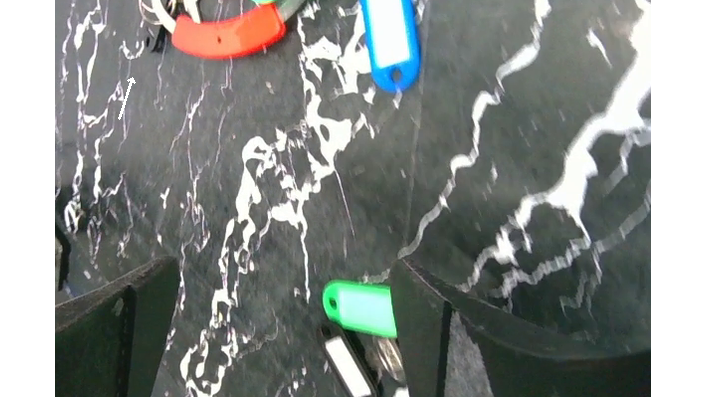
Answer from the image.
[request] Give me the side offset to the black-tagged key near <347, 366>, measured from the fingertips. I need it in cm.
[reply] Right by 2.9 cm.
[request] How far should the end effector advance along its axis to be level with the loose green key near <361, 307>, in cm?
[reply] About 1.3 cm.
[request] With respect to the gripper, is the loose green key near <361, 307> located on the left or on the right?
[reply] Right.
